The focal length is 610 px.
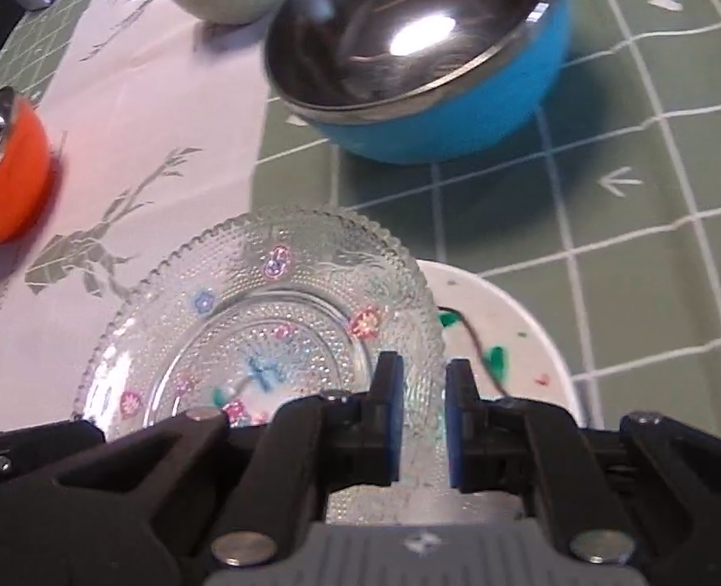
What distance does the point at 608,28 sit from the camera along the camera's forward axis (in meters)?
0.249

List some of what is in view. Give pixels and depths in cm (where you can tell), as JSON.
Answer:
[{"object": "glass plate", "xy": [264, 330]}, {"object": "white plate", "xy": [518, 330], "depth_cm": 19.4}, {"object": "blue bowl", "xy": [428, 37], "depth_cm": 24.6}]

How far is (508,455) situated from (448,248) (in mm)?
154

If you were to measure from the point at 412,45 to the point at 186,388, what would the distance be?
0.167 m

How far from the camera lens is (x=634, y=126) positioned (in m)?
0.223

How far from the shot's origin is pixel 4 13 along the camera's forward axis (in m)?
0.755

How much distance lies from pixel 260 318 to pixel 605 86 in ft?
0.567

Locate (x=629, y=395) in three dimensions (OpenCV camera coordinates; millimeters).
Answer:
(87, 35, 185)

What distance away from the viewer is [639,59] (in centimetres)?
23.5

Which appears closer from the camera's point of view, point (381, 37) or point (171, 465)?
point (171, 465)

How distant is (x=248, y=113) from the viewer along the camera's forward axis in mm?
345

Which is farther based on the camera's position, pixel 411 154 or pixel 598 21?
pixel 598 21

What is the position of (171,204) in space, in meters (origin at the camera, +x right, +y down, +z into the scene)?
(-0.110, -0.049, 0.341)

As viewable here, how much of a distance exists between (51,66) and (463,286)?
56.5 cm

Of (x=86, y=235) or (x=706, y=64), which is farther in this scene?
(x=86, y=235)

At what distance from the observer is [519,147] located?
0.808 feet

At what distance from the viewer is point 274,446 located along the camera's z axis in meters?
0.087

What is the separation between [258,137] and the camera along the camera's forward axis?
1.087 ft
